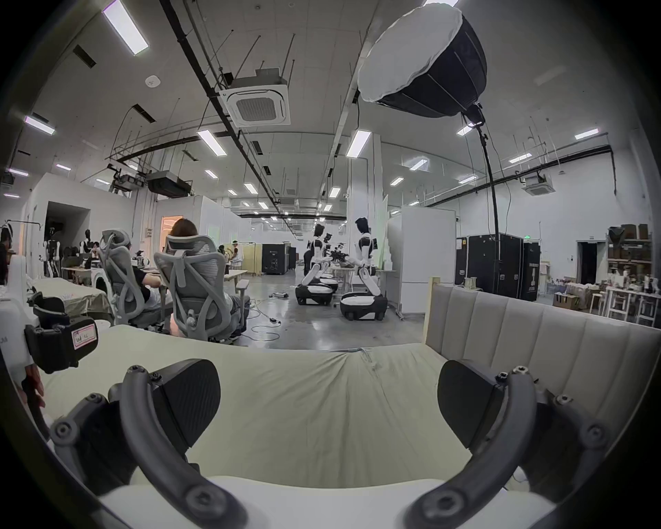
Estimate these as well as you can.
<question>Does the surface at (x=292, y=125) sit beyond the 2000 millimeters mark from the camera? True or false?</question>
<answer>True</answer>
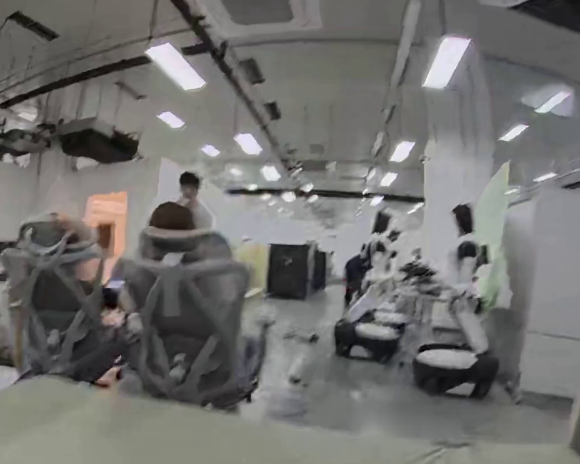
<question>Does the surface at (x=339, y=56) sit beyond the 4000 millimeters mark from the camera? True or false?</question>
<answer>True</answer>
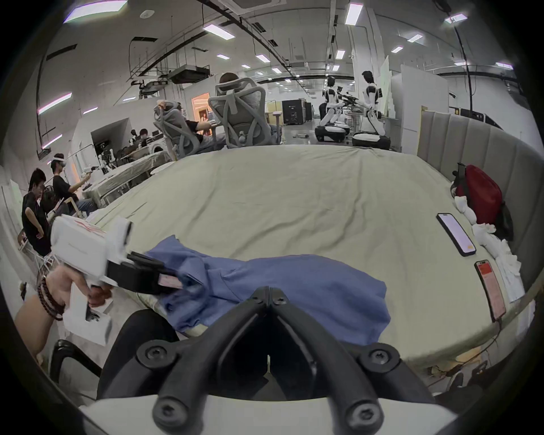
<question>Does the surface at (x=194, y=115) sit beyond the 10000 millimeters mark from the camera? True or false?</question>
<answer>False</answer>
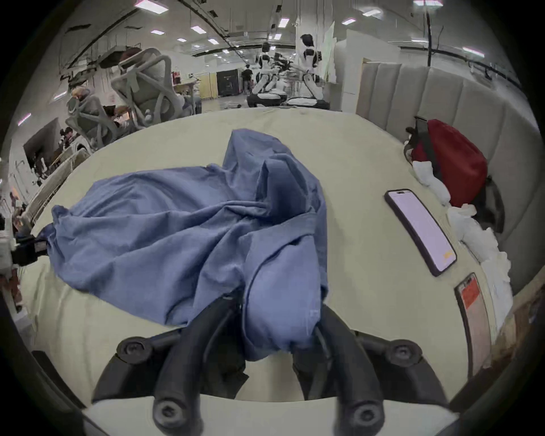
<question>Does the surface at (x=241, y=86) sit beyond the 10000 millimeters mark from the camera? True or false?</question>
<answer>False</answer>
